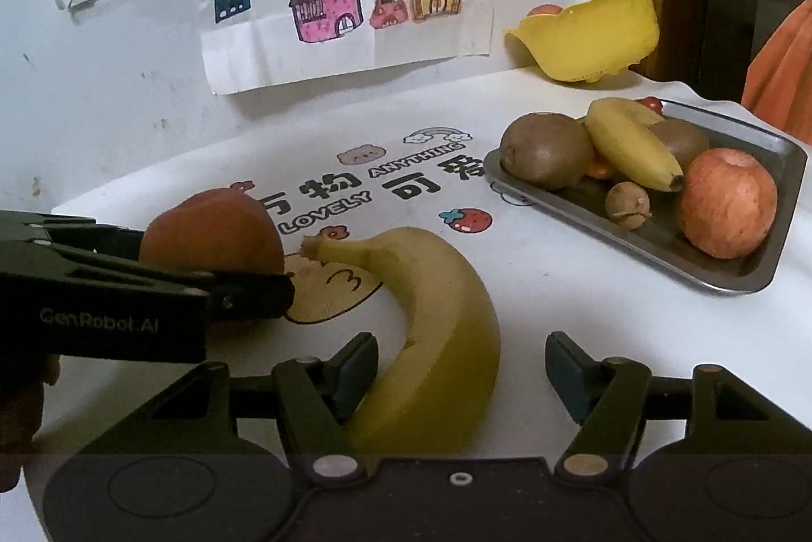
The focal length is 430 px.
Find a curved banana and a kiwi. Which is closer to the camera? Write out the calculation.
Curved banana: at (429, 404), depth ≈ 11.0 cm
Kiwi: at (546, 149), depth ≈ 25.8 cm
Comparison: 11.0 < 25.8
Answer: curved banana
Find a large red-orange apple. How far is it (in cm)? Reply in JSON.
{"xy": [727, 203], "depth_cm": 19.6}
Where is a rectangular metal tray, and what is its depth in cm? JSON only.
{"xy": [749, 270], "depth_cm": 19.5}
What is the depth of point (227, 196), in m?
0.164
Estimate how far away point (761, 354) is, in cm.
16.3
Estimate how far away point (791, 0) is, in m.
0.526
